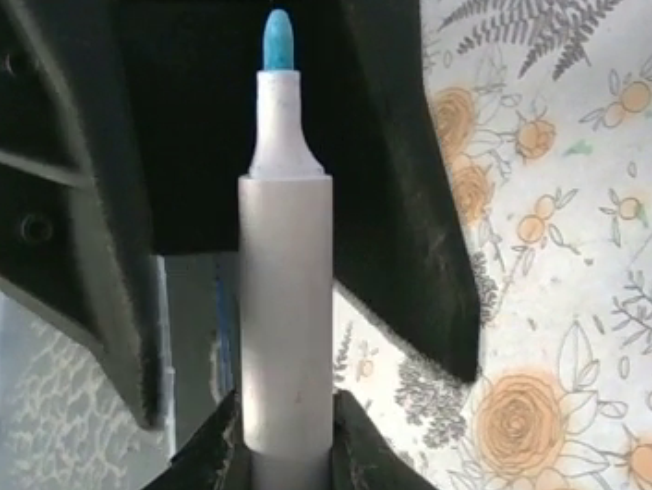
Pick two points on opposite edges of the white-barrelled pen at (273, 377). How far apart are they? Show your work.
Real size ≈ 1.2 cm
Edges: (242, 377), (331, 377)
Size in the image = 331 - 242 = 89 px
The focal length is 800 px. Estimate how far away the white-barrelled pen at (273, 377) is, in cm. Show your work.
Distance = focal length × real size / size in the image = 800 × 1.2 / 89 = 10.8 cm
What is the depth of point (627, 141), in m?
0.29
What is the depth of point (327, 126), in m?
0.14
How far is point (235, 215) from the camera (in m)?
0.17
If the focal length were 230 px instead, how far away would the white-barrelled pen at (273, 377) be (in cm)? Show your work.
Distance = focal length × real size / size in the image = 230 × 1.2 / 89 = 3.1 cm
